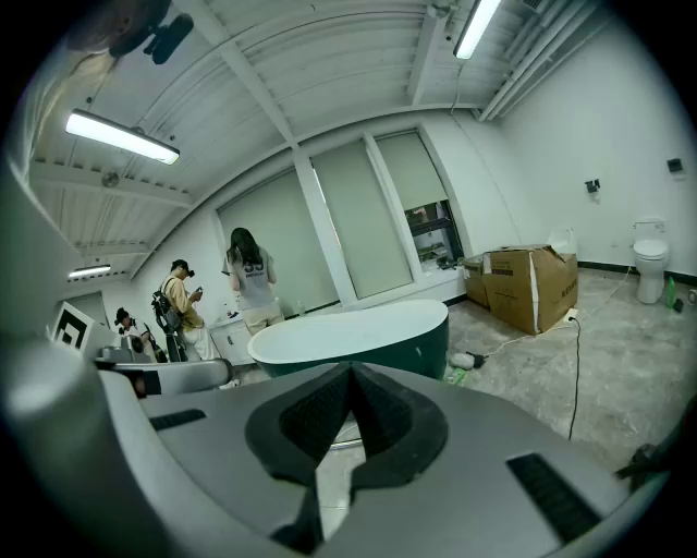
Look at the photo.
The real-world distance between the surface at 271,168 and the bathtub near 359,332 is approximately 2.51 m.
Along the camera's viewing axis, the bathtub near 359,332 is 1.30 m out.
The depth of the surface at 365,301 is 2.12 m.
The surface at 247,367 lies at roughly 1.90 m from the camera.
